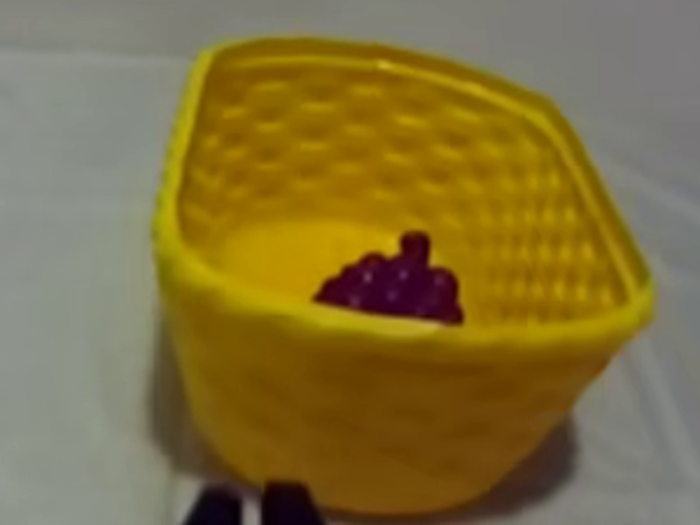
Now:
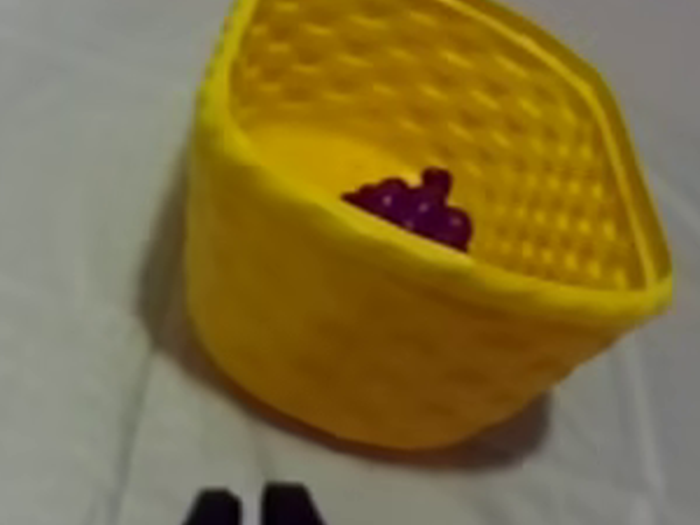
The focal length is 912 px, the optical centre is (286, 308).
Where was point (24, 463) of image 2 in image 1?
out of view
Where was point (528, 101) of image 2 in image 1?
[489, 143]
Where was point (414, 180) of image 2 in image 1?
[392, 250]
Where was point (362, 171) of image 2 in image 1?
[346, 249]
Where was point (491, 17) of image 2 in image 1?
[432, 70]
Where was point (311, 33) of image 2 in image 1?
[263, 131]
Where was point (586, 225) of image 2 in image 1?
[567, 251]
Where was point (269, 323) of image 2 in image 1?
[272, 425]
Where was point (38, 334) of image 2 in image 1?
[64, 480]
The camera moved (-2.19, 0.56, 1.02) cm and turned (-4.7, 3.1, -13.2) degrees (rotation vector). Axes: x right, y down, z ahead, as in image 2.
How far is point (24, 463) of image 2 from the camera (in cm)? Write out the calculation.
Match in image 1: out of view, so can't triangulate
Estimated depth ≈ 29.2 cm
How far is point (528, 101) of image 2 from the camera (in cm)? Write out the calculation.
Match in image 1: (489, 143)
Lens distortion: too large to triangulate
Estimated depth ≈ 43.7 cm
